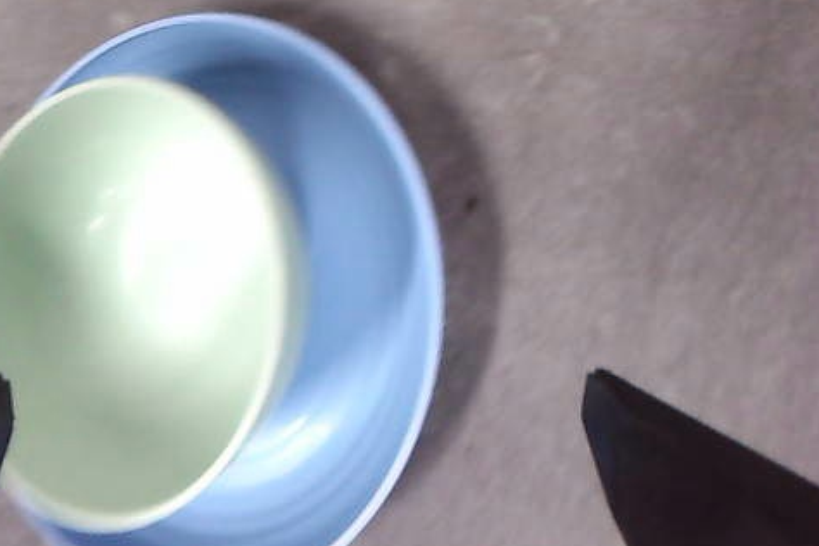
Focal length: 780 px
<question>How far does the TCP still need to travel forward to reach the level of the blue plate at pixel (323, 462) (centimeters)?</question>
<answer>Around 11.2cm</answer>
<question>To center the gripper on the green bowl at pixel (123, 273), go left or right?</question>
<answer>Left</answer>
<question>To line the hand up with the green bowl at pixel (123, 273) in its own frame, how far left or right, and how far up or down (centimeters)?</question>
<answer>Left: 7.0cm, then down: 6.5cm</answer>
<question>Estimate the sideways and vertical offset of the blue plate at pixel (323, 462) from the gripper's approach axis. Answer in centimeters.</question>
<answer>Right: 0.8cm, then down: 10.4cm</answer>
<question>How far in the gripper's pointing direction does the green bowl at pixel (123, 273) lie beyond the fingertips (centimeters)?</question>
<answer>Around 17.9cm</answer>
